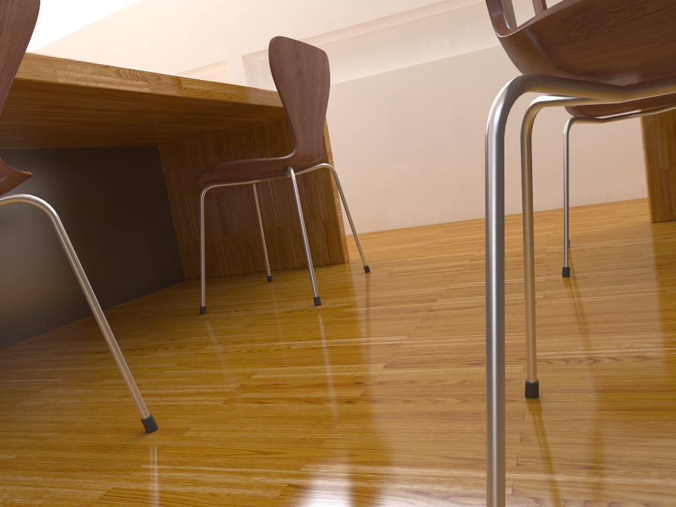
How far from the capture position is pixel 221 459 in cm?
72

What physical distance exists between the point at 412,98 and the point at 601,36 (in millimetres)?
2658

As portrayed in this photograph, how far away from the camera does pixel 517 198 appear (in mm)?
2819

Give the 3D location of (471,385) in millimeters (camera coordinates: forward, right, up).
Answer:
(824, 188, -186)

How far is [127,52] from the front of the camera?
3.47 meters

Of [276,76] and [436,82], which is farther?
[436,82]

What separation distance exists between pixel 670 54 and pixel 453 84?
8.46ft

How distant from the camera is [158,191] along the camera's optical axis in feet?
7.71

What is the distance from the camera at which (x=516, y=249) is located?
6.06 ft

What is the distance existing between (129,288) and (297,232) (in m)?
0.65

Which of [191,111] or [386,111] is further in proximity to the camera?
[386,111]

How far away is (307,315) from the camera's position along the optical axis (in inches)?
55.9

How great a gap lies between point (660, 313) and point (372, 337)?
0.51 m

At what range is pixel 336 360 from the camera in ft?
3.40

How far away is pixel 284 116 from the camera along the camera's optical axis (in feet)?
6.78

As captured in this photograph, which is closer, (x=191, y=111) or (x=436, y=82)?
(x=191, y=111)

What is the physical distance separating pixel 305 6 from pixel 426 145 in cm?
96

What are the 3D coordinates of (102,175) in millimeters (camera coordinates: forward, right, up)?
(2078, -835, 275)

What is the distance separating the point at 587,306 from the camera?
1110 millimetres

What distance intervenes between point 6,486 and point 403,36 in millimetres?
2853

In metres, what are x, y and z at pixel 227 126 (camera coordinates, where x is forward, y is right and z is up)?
(2.08, -0.39, 0.45)

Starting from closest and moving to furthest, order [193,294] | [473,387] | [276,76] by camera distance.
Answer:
[473,387] → [276,76] → [193,294]

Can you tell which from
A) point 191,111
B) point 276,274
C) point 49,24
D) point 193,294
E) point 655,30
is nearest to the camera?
point 655,30
